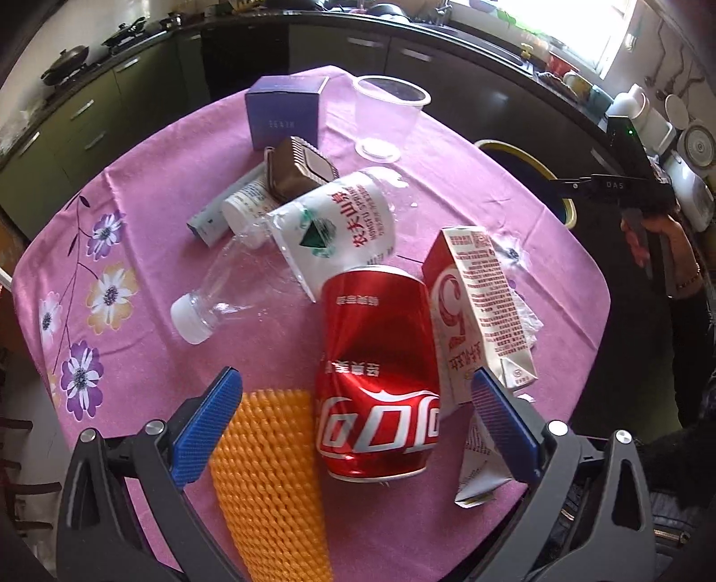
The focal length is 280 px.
### how far away is the purple box located at x=284, y=112 from the camera in this shot
Use inches.
around 8.9 inches

### Which of the red-and-white carton located at x=475, y=309 or the brown tray located at x=298, y=168 is the shorter distance from the camera?
the red-and-white carton

### Compute the depth of the red cola can located at x=378, y=372 in camera coordinates. Use inches.
around 4.5 inches

### Tell which is farther away: the spot at x=470, y=416 or the spot at x=407, y=164.
the spot at x=407, y=164

### How far away from the viewer does the labelled paper cup located at x=340, y=228 sit? Use inches.
around 5.8 inches

